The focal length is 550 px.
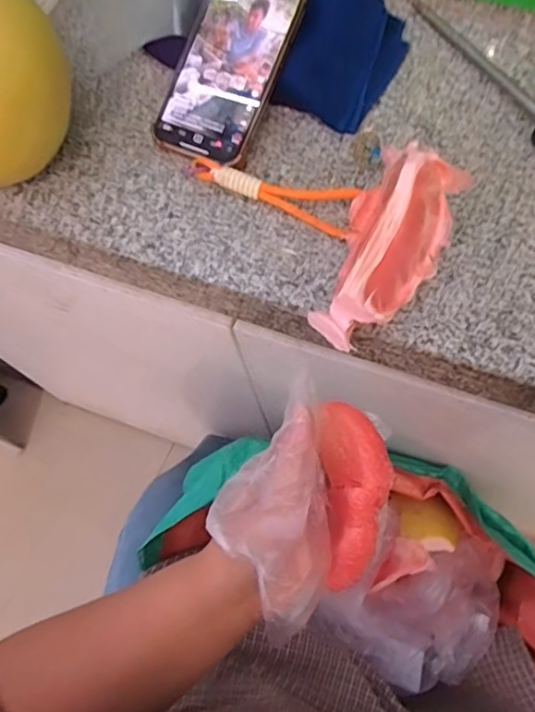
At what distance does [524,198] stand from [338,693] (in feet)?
1.470

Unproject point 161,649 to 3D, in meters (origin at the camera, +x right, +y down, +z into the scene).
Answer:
(-0.058, 0.165, 0.317)

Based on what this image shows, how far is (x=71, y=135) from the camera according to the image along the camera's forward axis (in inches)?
17.19

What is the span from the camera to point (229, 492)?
0.308 m

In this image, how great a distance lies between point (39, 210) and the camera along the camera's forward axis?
1.370 feet

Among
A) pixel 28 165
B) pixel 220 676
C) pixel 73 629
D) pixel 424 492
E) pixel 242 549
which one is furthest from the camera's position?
pixel 424 492

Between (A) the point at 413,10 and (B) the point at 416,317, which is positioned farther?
(A) the point at 413,10

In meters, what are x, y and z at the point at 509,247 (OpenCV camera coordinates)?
(0.171, -0.077, 0.370)

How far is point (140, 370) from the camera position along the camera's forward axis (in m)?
1.243

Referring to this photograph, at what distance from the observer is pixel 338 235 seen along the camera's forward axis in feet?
1.270

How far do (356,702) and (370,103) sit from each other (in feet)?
1.678

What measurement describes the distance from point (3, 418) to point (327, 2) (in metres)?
1.042

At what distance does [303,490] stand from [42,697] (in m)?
0.187

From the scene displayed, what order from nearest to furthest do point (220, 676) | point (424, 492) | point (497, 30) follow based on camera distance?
point (497, 30) → point (220, 676) → point (424, 492)

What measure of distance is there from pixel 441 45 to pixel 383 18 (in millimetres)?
54

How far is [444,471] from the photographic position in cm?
57.7

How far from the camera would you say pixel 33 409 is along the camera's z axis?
1182 millimetres

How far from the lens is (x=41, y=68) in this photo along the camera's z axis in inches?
14.00

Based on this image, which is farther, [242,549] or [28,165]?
[28,165]

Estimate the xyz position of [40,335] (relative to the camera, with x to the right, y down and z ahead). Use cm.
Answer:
(-42.7, -3.9, 109.9)

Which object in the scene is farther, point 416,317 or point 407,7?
point 407,7

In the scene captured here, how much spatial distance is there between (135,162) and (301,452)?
0.267 meters

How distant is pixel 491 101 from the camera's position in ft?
1.376
